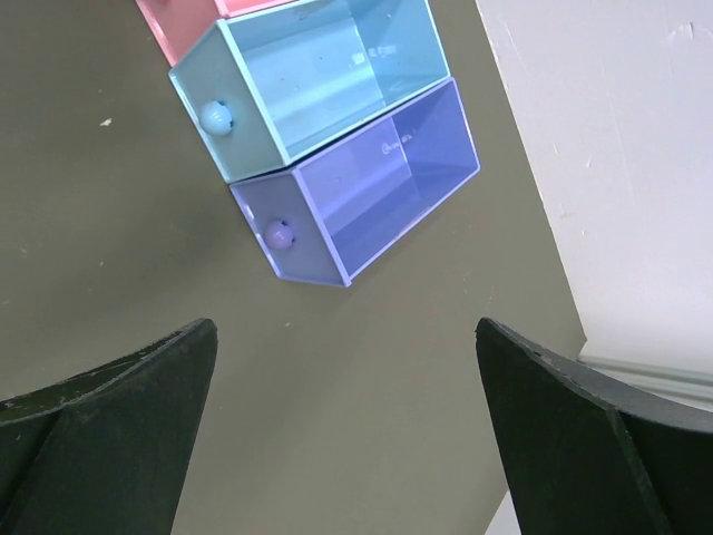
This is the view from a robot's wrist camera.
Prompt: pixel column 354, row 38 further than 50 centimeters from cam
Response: No

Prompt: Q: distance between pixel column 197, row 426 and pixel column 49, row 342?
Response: approx 15 centimeters

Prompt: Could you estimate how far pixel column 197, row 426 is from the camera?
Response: 13 centimeters or so.

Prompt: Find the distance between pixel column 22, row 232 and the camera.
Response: 22 centimeters or so.

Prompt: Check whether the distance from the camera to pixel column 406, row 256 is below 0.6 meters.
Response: Yes

